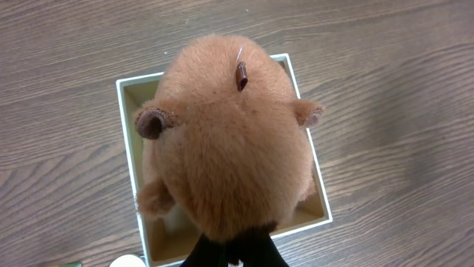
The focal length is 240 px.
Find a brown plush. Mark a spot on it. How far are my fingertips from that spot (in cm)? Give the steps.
Where the fingertips would meet: pixel (235, 219), depth ≈ 9.5 cm
Brown plush: pixel (227, 156), depth ≈ 7.3 cm
Forward = object depth − fingertip depth = 7.3 − 9.5 = -2.2 cm
Right of the fingertips ≈ -0.2 cm
Down from the fingertips ≈ -2.7 cm
Distance = √(forward² + right² + down²) = √((-2.2)² + (-0.2)² + (-2.7)²) = 3.5 cm
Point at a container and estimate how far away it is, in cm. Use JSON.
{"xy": [170, 233], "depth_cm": 30.9}
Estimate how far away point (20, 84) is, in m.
0.328
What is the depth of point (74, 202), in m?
0.311
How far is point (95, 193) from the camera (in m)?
0.316
